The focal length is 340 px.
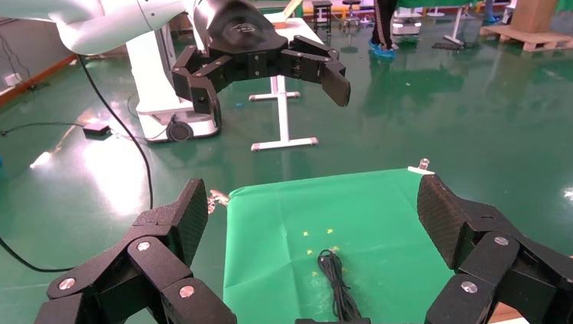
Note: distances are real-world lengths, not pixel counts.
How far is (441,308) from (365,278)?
666 millimetres

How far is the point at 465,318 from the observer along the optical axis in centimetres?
7.1

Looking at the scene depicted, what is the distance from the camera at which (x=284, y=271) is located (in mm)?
713

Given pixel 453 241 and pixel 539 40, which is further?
pixel 539 40

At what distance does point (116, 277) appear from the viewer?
94mm

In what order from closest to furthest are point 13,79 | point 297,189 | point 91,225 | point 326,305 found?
point 326,305 → point 297,189 → point 91,225 → point 13,79

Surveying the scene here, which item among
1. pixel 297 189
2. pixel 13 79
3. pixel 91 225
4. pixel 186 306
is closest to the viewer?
pixel 186 306

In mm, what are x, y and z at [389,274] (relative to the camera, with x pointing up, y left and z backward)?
(-236, -217, -698)

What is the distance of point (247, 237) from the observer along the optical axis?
80.6cm

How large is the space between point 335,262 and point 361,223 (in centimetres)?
15.2

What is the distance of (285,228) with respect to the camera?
0.826 meters

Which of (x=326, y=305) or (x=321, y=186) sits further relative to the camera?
(x=321, y=186)

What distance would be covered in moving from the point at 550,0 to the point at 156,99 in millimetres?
4446

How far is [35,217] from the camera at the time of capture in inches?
69.24

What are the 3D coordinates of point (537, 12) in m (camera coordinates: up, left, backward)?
(1.727, -2.906, -3.850)

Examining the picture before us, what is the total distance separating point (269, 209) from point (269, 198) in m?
0.044

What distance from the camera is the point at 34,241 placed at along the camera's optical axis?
5.257ft

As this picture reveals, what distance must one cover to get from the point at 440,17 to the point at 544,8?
57.19 inches

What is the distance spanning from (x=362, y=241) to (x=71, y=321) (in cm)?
75.6

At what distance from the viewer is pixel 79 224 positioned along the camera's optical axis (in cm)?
170.7

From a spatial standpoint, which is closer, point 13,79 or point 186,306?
point 186,306

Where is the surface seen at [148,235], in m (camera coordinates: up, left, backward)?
(-0.023, 0.044, -0.106)

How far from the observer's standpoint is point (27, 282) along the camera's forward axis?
1.360 m
